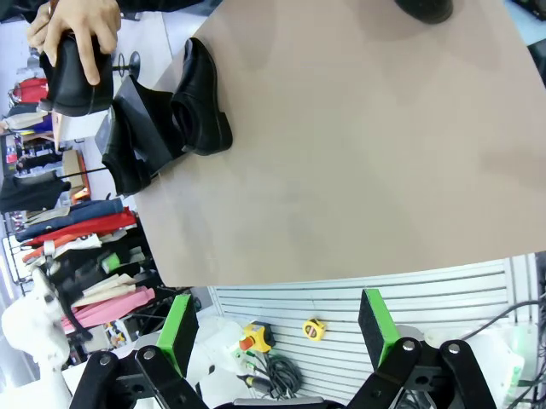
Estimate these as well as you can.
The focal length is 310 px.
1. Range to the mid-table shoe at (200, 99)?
558 mm
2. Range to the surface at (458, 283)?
483 mm
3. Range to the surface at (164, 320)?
3328 mm
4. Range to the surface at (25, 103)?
3261 mm
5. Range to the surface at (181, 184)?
810 mm
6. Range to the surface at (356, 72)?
395 mm
